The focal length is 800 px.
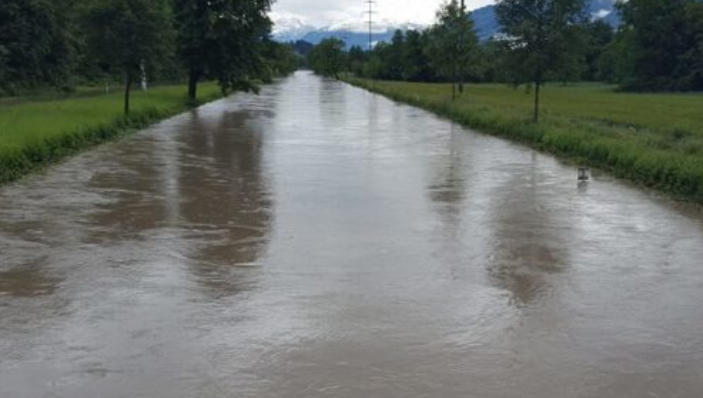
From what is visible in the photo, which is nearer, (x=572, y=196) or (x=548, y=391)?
(x=548, y=391)

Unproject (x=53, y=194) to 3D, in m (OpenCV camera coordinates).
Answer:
(-5.26, -0.06, 14.98)

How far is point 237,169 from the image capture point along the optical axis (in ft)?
62.6

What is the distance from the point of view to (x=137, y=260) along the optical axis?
9839mm

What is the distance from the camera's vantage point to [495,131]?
29758 millimetres

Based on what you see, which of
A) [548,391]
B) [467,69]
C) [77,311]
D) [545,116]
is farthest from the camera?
[467,69]

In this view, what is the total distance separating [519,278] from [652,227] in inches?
166

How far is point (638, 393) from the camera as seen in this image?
5.54m

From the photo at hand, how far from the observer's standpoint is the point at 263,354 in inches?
254

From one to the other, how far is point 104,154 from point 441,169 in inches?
346

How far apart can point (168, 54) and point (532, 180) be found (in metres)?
19.0

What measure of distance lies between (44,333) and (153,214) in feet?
19.8

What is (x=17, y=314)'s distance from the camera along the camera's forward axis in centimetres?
765

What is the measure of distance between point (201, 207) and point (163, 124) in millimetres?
19615

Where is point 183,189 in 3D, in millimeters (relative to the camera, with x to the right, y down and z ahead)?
(-3181, -178, 15818)

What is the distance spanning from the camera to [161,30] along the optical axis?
30.6 m

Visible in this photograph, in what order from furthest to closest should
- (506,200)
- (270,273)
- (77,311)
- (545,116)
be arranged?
(545,116) > (506,200) > (270,273) > (77,311)

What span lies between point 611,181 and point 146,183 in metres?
9.79

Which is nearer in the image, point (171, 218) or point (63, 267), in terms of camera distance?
point (63, 267)

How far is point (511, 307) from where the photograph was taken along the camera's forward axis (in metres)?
7.78

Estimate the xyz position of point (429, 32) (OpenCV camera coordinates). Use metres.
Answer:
(7.27, -15.29, 73.89)

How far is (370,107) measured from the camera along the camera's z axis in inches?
1933

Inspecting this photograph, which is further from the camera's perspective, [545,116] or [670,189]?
[545,116]
